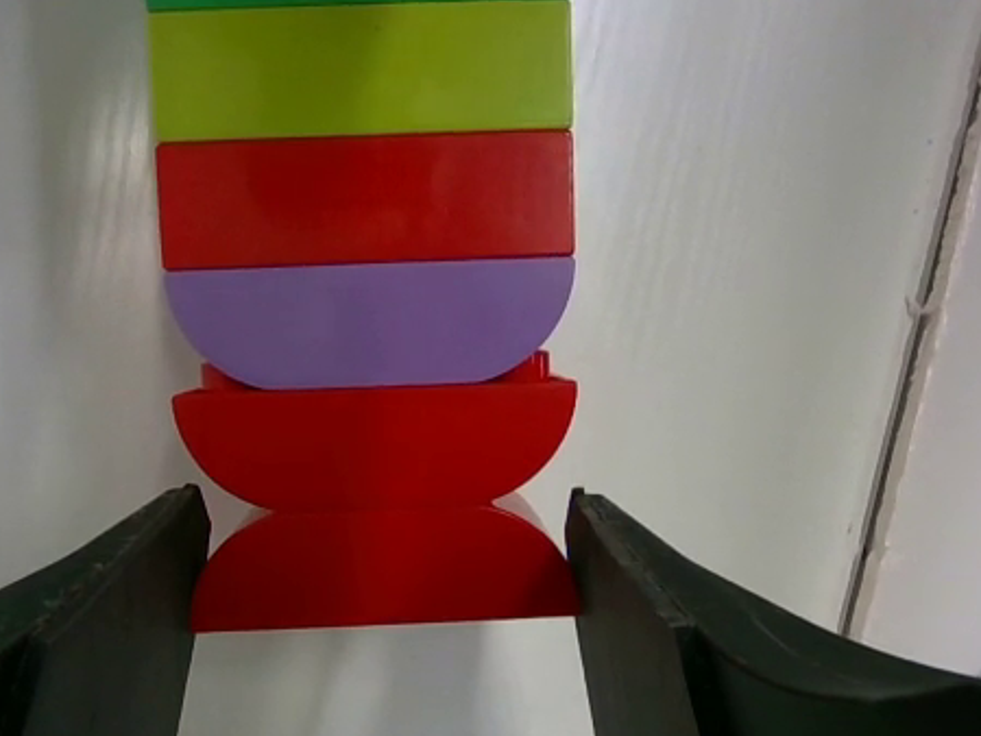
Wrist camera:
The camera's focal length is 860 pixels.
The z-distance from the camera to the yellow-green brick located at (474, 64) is 12.6 cm.
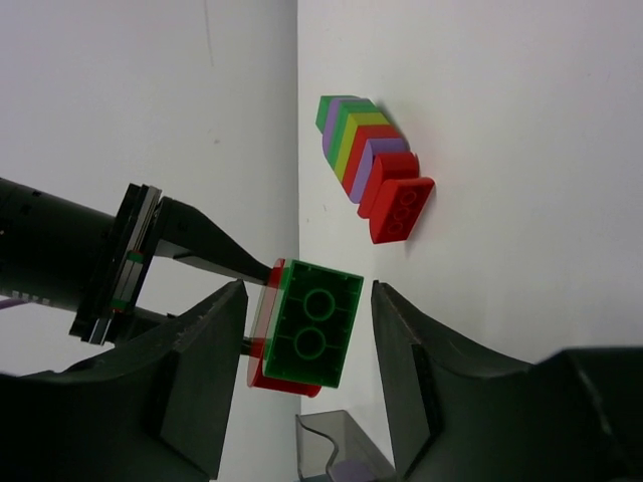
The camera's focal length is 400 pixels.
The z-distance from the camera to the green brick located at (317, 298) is 15.8 cm.
